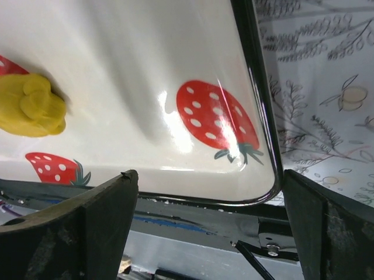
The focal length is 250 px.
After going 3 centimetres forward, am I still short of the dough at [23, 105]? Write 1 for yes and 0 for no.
0
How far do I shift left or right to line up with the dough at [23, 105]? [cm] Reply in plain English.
Maybe 9.7 centimetres to the left.
